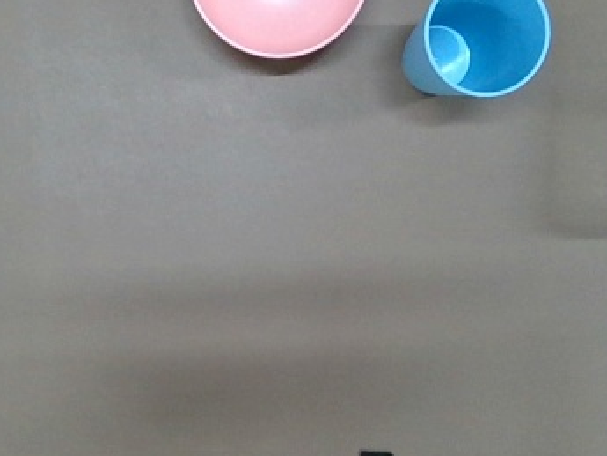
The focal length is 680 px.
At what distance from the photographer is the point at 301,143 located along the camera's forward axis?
55.7 centimetres

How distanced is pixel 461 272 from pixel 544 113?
14.5 cm

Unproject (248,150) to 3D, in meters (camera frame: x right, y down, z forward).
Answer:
(-0.045, -0.063, 0.552)

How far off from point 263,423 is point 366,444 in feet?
0.291

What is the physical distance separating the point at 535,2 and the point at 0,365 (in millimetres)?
486

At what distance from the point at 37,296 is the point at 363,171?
0.286m

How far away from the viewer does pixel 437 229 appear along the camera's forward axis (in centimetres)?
57.7

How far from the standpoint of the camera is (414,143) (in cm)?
56.9

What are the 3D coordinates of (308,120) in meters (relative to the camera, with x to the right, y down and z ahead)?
(0.003, -0.087, 0.556)

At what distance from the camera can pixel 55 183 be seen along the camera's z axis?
53.3cm

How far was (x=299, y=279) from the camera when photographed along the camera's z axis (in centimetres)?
56.5

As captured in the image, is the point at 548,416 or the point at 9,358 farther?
the point at 548,416

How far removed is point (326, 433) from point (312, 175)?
216 millimetres

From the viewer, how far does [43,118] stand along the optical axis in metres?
0.528

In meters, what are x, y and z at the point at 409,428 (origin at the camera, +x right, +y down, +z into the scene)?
(0.086, 0.167, 0.587)

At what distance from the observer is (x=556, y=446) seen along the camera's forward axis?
604 mm

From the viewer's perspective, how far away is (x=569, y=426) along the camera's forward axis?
1.982 feet

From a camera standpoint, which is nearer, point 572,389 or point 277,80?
point 277,80

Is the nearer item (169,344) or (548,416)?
(169,344)

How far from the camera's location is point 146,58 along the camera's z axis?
0.536 metres

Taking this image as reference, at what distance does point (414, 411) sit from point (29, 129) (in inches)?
15.51
